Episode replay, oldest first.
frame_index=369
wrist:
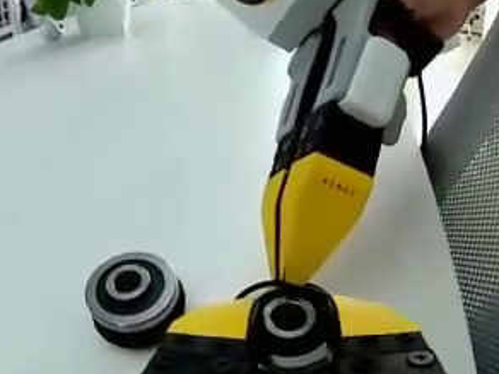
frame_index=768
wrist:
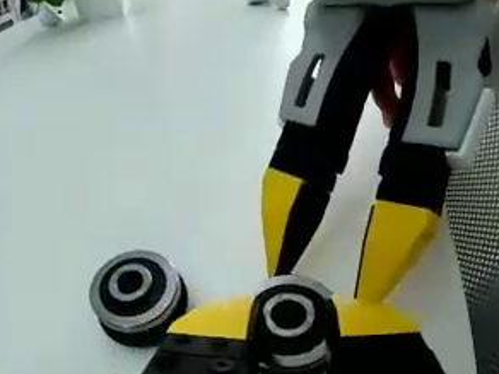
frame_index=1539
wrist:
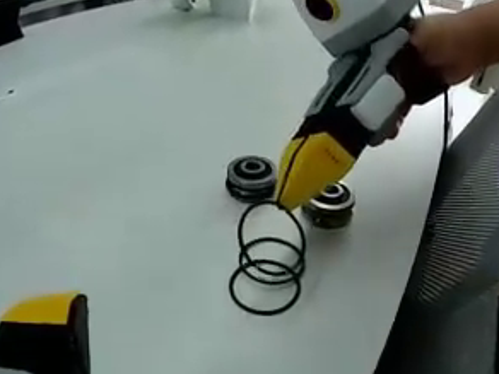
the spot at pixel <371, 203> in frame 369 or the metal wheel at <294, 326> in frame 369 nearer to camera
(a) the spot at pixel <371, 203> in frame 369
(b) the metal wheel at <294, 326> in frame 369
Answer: (b) the metal wheel at <294, 326> in frame 369
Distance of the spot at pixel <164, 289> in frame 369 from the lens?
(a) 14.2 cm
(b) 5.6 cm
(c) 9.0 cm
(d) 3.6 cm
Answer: (a) 14.2 cm
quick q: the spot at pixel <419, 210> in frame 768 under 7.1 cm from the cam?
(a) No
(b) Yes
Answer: (a) No
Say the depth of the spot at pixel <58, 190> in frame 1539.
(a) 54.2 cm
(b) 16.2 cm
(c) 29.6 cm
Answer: (c) 29.6 cm
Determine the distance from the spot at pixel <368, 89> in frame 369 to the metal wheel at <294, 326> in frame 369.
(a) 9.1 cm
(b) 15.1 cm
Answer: (a) 9.1 cm
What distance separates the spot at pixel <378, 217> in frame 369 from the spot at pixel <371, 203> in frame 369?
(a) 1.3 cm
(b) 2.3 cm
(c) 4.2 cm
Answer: (a) 1.3 cm
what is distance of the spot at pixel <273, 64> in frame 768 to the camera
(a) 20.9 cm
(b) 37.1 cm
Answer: (b) 37.1 cm
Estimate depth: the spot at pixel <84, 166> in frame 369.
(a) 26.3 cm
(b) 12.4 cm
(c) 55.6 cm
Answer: (a) 26.3 cm
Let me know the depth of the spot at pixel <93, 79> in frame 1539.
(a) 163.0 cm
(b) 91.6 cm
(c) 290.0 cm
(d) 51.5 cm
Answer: (d) 51.5 cm
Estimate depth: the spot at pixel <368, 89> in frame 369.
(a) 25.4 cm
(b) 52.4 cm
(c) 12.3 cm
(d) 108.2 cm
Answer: (c) 12.3 cm
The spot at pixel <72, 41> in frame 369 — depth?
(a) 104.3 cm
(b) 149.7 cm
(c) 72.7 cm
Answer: (c) 72.7 cm
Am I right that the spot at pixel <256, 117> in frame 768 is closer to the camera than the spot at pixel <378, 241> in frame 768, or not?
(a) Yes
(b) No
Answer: (b) No
